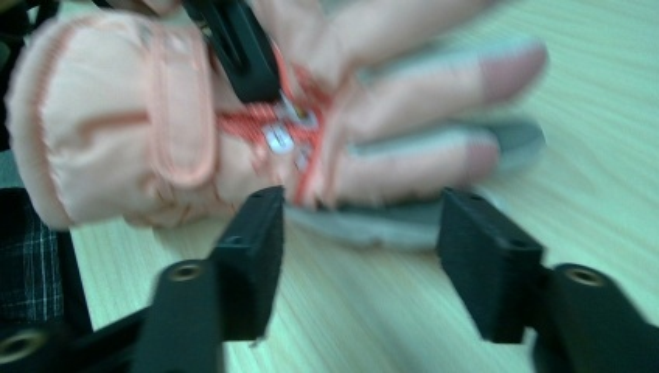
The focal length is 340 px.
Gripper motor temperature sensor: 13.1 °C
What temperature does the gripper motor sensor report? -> The gripper motor sensor reports 13.1 °C.
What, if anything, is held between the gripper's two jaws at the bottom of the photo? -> Nothing
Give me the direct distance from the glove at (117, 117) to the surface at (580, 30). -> Estimated: 12.1 inches.
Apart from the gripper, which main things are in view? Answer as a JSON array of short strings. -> ["pink and grey glove", "pale wood-grain surface", "black object on top of the glove", "dark checked fabric"]
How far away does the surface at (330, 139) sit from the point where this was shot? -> About 5.8 inches from the camera.
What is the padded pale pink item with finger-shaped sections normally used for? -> Keeping a hand warm
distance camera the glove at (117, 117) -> The depth is 5.6 inches.
